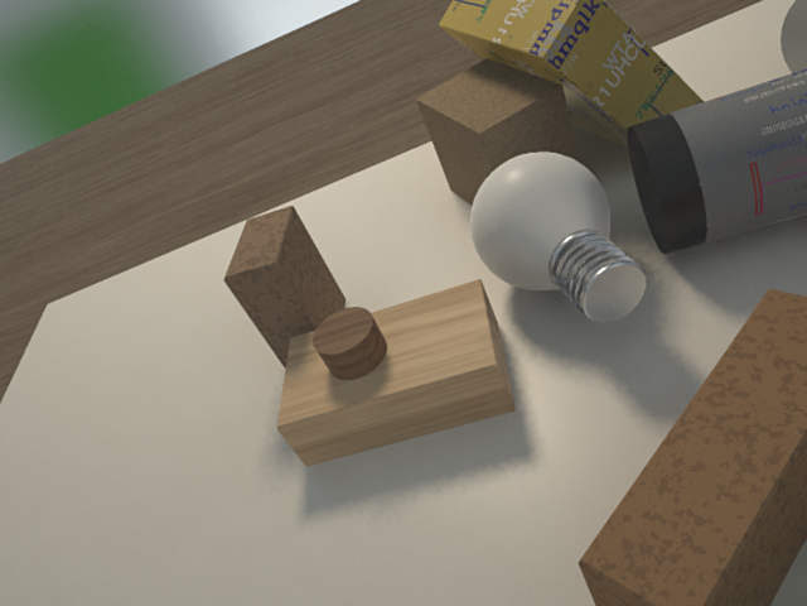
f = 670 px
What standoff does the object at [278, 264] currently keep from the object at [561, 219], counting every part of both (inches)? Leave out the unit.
3.0
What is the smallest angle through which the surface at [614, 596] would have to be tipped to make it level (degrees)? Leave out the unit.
90
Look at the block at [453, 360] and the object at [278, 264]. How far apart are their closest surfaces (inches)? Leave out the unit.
0.2
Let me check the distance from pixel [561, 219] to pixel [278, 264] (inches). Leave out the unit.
4.5
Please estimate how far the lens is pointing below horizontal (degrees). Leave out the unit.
37
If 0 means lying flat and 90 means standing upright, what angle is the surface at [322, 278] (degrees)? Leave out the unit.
90
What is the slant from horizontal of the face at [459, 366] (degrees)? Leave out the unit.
1
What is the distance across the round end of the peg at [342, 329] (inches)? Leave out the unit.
1.0
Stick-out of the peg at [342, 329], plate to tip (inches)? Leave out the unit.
0.6
